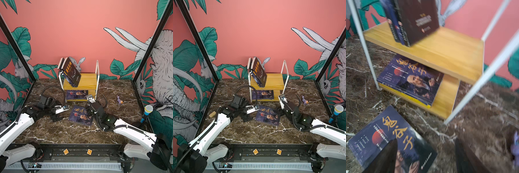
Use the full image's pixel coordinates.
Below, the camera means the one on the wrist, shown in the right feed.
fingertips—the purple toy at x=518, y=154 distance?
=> 380 mm
